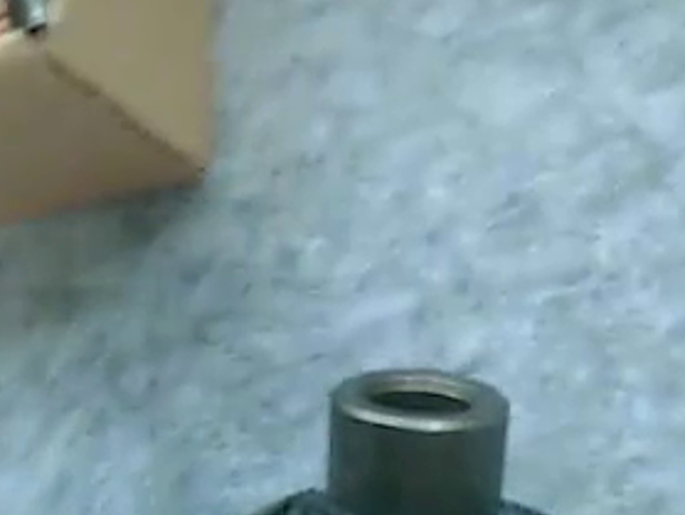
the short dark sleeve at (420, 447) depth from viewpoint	0.106 meters
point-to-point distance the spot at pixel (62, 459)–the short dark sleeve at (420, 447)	0.122 meters
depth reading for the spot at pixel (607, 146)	0.184 meters
